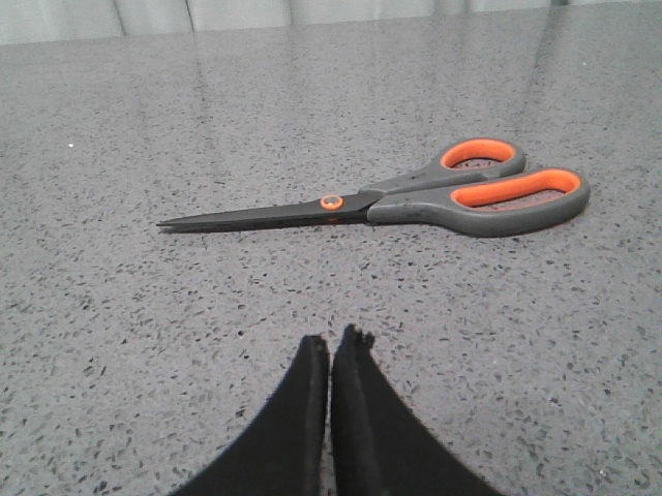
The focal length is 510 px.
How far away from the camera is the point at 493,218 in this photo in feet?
0.73

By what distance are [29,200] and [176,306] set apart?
129 mm

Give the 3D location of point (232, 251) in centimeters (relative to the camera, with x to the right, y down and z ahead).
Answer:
(-4.4, 1.1, 22.6)

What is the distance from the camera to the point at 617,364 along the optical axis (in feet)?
0.55

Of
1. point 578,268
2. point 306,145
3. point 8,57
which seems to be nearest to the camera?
point 578,268

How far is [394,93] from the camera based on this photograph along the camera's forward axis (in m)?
0.38

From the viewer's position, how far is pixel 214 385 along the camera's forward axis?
16.6 centimetres

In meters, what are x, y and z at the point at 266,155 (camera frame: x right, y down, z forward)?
(-0.039, -0.043, 0.303)

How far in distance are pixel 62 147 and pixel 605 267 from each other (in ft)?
1.02

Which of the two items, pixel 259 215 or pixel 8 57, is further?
pixel 8 57

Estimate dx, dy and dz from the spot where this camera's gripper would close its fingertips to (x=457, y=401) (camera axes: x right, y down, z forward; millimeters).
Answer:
(39, 21, 42)

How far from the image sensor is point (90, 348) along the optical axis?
182 millimetres

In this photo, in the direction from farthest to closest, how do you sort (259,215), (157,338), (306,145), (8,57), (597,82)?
(8,57) → (597,82) → (306,145) → (259,215) → (157,338)

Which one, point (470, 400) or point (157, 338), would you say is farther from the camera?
point (157, 338)

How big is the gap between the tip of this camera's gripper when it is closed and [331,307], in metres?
0.08

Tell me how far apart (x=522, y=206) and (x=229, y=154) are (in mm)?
168

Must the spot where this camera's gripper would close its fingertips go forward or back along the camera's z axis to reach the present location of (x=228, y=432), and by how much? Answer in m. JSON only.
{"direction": "forward", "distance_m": 0.036}

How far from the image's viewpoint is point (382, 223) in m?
0.24

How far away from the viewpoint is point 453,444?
147 mm

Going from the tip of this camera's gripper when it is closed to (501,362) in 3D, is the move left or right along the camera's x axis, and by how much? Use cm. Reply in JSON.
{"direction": "right", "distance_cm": 5.6}

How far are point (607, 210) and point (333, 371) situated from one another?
0.20 m

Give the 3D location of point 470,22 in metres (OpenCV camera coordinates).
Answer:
(0.146, -0.216, 0.541)

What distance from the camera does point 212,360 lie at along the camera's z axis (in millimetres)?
175

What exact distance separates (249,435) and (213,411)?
0.302ft

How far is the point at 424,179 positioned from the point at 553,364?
112 mm

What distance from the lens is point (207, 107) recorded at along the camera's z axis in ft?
1.21

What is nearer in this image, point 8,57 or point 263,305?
point 263,305
